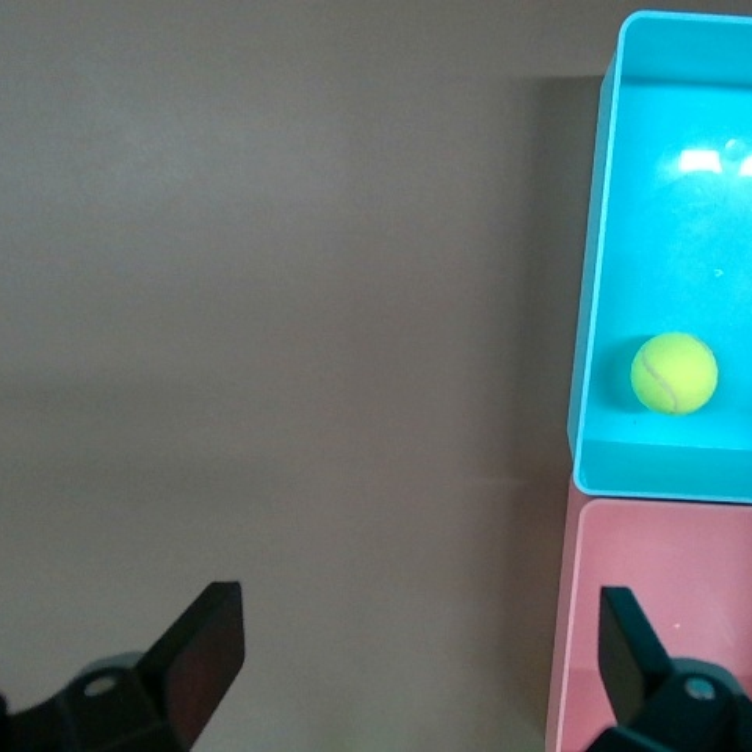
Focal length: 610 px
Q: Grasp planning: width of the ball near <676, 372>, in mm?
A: 66 mm.
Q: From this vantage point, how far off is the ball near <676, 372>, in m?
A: 0.458 m.
